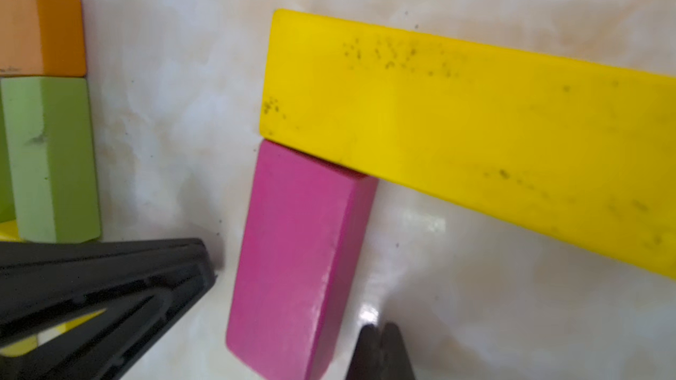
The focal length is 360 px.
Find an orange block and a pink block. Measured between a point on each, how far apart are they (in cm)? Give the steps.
Orange block: pixel (11, 34), depth ~ 13.2 cm
Pink block: pixel (310, 205), depth ~ 8.5 cm
Difference across the image ~ 13.1 cm
Depth difference = 13.2 - 8.5 = 4.7 cm
Distance = sqrt(difference across the image**2 + depth difference**2) = sqrt(13.1**2 + 4.7**2) = 13.9 cm
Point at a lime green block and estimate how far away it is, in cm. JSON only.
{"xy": [43, 102], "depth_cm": 12.8}
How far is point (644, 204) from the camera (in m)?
0.060
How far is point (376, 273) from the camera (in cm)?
9.9
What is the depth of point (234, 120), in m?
0.114
